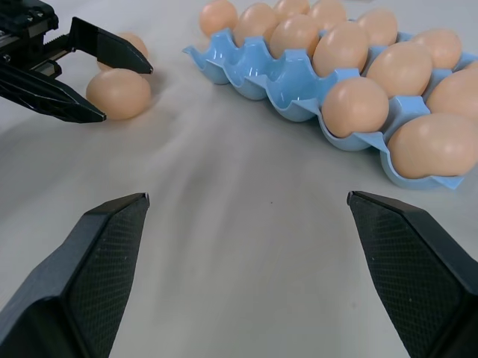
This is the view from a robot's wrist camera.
<question>I'm about to grab the loose egg. How wide is it?</question>
<answer>5.2cm.</answer>
